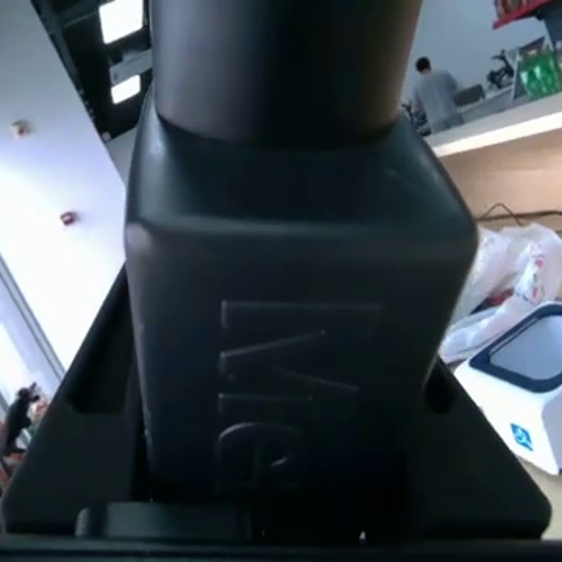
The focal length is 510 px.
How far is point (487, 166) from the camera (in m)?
0.935
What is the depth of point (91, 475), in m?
0.069
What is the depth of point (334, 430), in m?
0.067
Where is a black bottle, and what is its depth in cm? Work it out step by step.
Position in the image: (300, 227)
Opposite edges: (127, 252), (473, 252)
Size in pixels = 473 - 127 = 346 px
Real size: about 3.6 cm
Depth = focal length * real size / size in pixels = 510 * 3.6 / 346 = 5.3 cm
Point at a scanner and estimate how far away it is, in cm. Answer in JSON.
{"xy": [263, 431], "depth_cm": 6.8}
